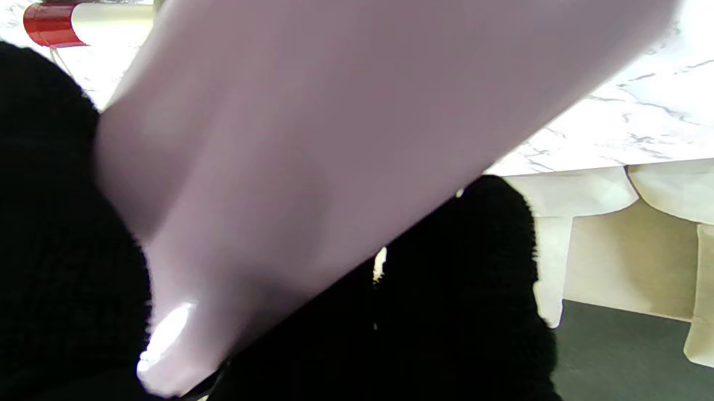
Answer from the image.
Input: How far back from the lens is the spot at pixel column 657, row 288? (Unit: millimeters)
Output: About 475 mm from the camera.
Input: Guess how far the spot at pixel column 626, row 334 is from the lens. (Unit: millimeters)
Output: Roughly 480 mm from the viewpoint.
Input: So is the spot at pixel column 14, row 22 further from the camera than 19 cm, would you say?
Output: Yep
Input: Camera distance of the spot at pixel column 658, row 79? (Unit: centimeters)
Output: The spot at pixel column 658, row 79 sits about 26.3 cm away.
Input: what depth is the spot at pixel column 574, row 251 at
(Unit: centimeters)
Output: About 54.3 cm.
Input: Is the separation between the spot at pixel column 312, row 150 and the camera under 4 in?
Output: Yep
